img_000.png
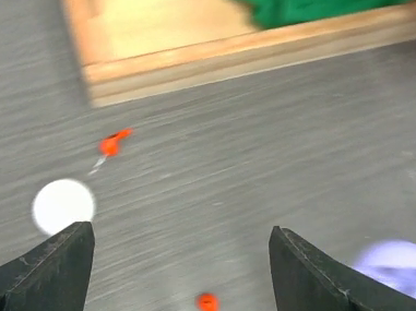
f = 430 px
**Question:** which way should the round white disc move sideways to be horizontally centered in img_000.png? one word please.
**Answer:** right

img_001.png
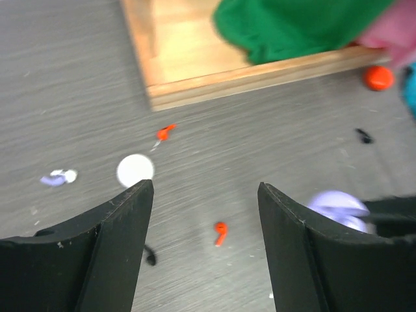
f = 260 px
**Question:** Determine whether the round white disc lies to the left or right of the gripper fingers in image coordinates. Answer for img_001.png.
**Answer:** left

